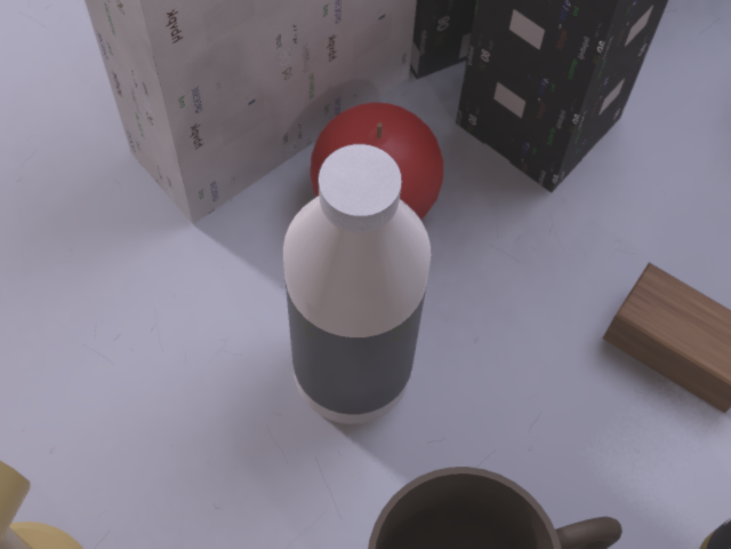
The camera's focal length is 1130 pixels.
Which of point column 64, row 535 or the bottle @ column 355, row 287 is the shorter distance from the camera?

the bottle @ column 355, row 287

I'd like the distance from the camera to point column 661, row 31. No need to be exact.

27 inches

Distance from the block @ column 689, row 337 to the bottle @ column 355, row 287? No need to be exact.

8 inches

